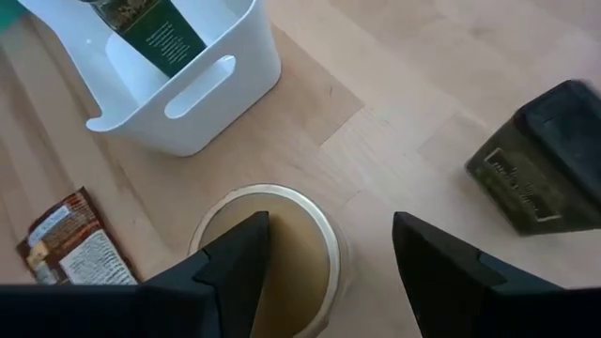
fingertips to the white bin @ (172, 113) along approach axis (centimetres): 11.5
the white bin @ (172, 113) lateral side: left
